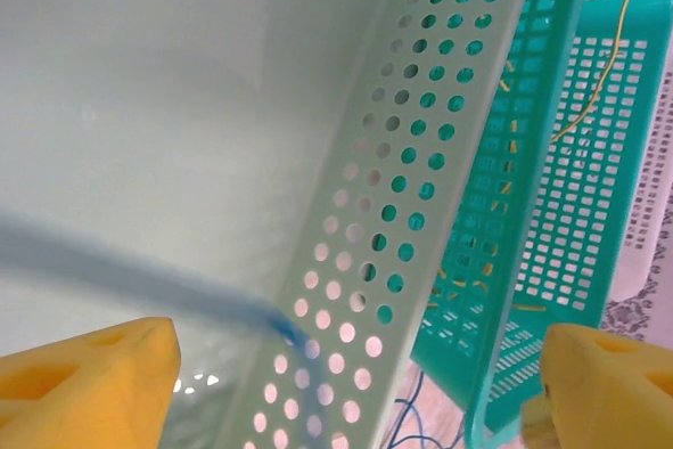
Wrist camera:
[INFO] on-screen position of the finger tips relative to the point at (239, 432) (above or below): above
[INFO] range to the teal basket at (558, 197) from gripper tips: 0.38 m
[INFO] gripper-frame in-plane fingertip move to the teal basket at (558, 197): 0.19 m to the right, 0.13 m down
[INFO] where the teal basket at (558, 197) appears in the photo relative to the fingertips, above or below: above
